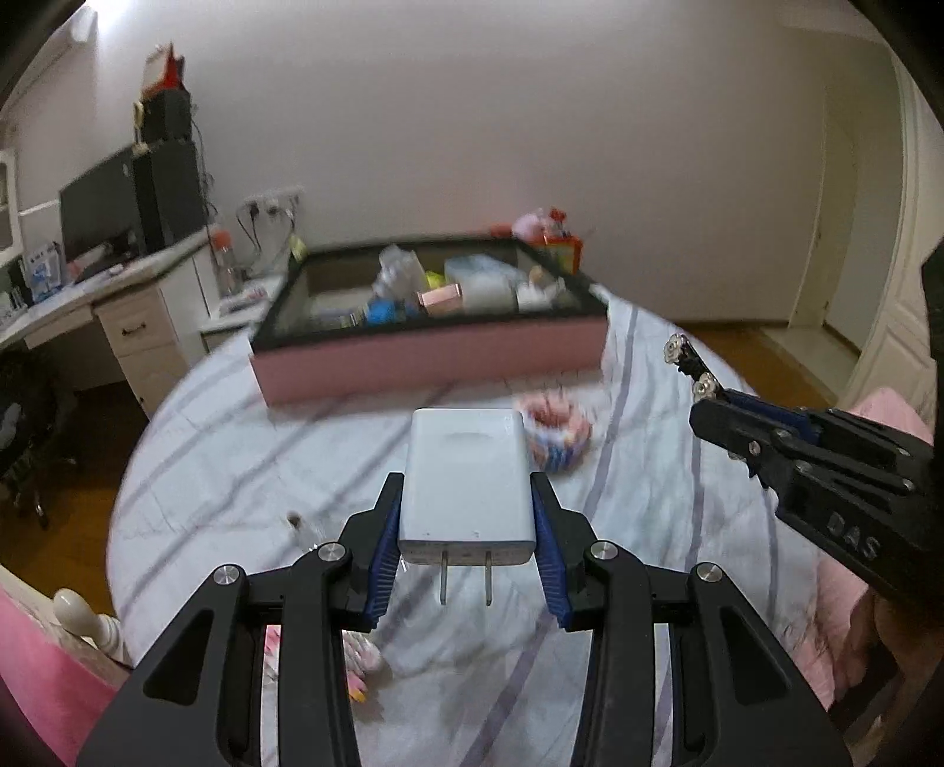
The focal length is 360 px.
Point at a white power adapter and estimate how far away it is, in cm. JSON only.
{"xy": [466, 512], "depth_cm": 9.6}
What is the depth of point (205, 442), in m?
0.216
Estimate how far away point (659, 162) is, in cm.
131.1
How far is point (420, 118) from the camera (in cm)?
106.4
